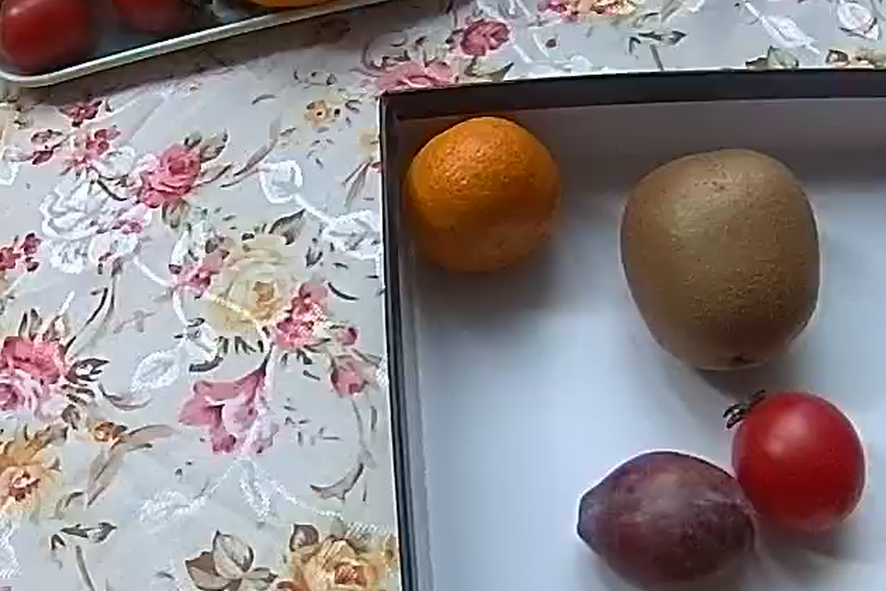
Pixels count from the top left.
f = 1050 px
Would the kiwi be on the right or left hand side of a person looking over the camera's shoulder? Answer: right
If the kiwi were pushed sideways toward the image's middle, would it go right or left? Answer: left
